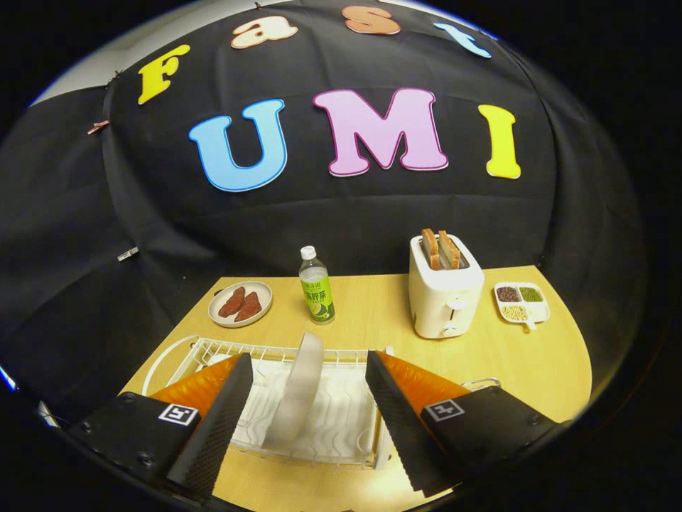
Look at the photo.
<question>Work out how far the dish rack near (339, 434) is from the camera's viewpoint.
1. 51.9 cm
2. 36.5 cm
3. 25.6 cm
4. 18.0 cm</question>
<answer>3</answer>
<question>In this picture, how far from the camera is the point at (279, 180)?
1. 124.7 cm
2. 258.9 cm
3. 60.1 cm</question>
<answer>3</answer>
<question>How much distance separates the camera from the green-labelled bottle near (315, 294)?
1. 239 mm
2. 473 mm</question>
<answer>2</answer>
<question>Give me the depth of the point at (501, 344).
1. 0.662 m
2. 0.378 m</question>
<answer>2</answer>
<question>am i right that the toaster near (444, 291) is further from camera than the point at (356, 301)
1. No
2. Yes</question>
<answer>1</answer>
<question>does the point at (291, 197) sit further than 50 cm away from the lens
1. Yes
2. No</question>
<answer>1</answer>
